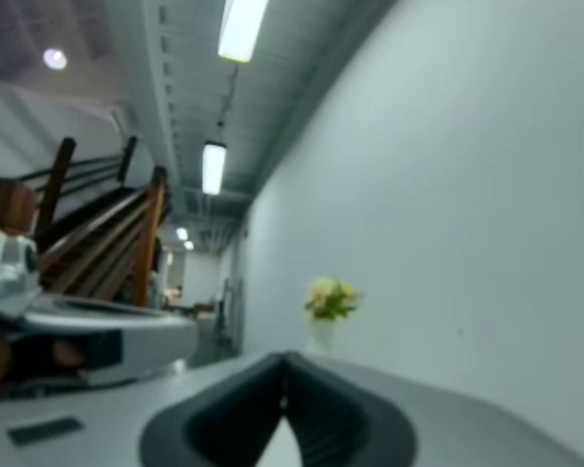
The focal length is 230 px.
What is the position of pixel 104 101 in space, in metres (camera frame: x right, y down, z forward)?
(-2.596, -1.887, 2.408)

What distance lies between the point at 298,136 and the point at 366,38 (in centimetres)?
90.5

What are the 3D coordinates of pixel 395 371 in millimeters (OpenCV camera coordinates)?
(287, 374, 538)

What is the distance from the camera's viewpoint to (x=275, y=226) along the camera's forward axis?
2006 millimetres

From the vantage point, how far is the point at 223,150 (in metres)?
2.100

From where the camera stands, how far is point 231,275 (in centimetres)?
409.5

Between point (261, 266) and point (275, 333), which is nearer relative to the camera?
point (275, 333)

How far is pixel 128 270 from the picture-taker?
208.1 centimetres

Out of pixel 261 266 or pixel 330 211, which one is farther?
pixel 261 266

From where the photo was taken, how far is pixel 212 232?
4.337 m

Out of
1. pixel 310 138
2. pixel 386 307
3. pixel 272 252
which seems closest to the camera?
pixel 386 307

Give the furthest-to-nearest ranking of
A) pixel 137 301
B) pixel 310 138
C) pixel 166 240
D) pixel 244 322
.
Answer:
1. pixel 166 240
2. pixel 244 322
3. pixel 137 301
4. pixel 310 138

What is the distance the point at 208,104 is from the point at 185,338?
2.305 metres

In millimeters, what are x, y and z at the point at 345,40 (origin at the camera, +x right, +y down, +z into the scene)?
(318, -1128, 1108)

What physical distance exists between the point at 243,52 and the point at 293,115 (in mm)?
964

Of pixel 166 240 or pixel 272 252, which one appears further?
pixel 166 240

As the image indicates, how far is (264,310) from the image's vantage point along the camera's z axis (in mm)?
1966

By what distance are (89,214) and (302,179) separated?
12.254 feet

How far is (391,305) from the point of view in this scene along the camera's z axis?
0.614 m

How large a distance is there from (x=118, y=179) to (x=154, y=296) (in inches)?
113.65

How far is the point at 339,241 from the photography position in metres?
0.952

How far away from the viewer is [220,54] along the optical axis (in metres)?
1.040

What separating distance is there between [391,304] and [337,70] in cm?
127.2
